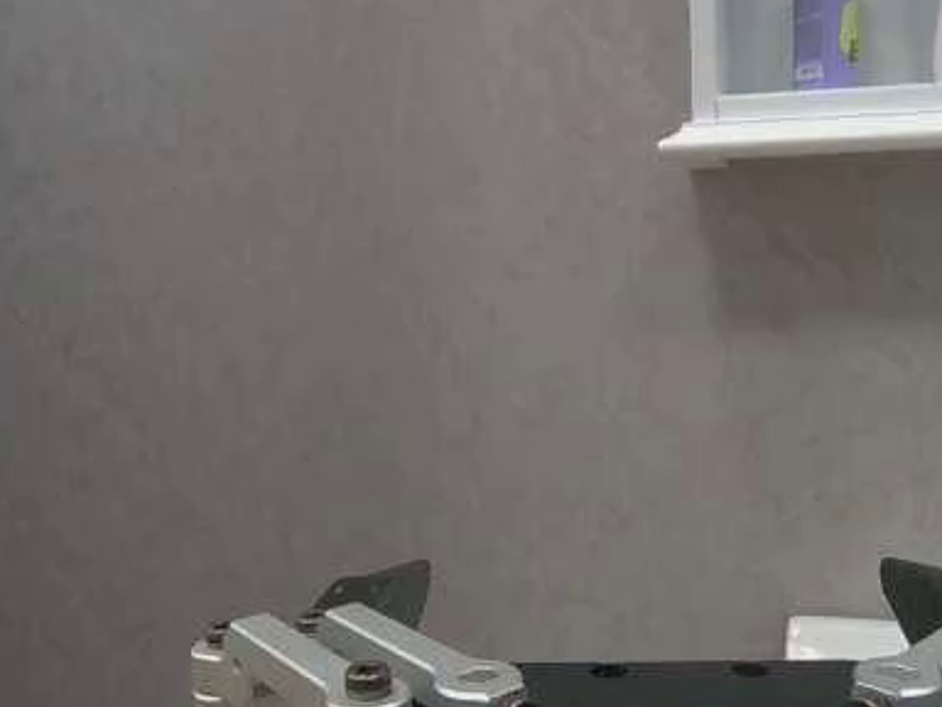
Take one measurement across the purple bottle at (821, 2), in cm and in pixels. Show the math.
True size ≈ 3.6 cm
Edges: (793, 2), (854, 2)
Size in the image = 854 − 793 = 61 px
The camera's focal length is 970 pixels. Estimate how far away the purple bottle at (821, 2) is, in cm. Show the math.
Distance from the camera = focal length × true size / size in the image = 970 × 3.6 / 61 = 57.2 cm
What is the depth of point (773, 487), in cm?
76.5
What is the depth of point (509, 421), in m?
0.75
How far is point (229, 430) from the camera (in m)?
0.78
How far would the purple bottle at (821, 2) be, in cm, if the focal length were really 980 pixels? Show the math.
Distance from the camera = focal length × true size / size in the image = 980 × 3.6 / 61 = 57.8 cm
